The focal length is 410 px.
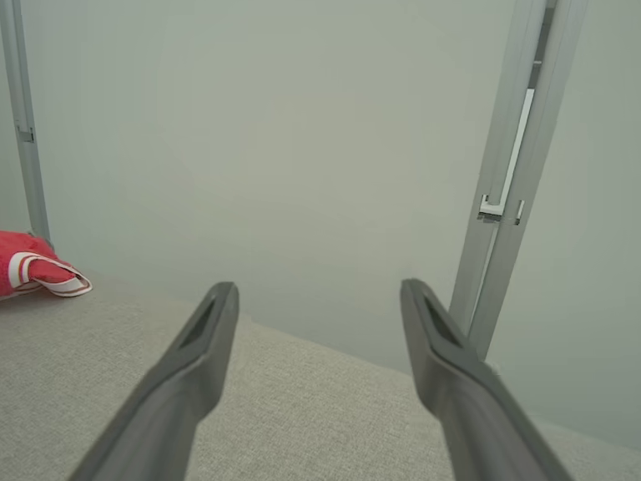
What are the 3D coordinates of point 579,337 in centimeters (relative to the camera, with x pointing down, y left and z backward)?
(12.7, -33.8, -53.8)

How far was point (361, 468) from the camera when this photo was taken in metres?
0.25

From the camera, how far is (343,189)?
605 mm

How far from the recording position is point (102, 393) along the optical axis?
0.29m

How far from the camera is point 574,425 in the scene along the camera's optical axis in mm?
568

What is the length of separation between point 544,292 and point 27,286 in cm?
61.9

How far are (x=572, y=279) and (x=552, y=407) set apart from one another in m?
0.19

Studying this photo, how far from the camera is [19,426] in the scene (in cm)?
25.0

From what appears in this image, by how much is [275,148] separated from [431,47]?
25.1cm

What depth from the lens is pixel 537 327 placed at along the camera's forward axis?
0.56 metres

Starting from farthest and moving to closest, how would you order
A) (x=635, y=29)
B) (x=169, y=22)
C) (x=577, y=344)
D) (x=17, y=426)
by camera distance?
1. (x=169, y=22)
2. (x=577, y=344)
3. (x=635, y=29)
4. (x=17, y=426)

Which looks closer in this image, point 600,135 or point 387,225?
point 600,135

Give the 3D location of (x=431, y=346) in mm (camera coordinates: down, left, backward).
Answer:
(22, -23, -86)

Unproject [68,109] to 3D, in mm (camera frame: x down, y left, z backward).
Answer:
(-250, 482, -769)

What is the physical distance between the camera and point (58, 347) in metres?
0.33

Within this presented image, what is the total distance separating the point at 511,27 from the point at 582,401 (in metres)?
0.49

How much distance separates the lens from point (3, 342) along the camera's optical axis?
333 mm

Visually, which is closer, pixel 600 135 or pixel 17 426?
pixel 17 426

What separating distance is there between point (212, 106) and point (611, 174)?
550 millimetres

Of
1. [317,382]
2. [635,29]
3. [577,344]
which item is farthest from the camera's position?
[577,344]

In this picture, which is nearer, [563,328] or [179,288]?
[563,328]

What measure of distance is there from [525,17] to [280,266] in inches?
18.34

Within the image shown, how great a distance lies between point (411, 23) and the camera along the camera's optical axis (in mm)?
520
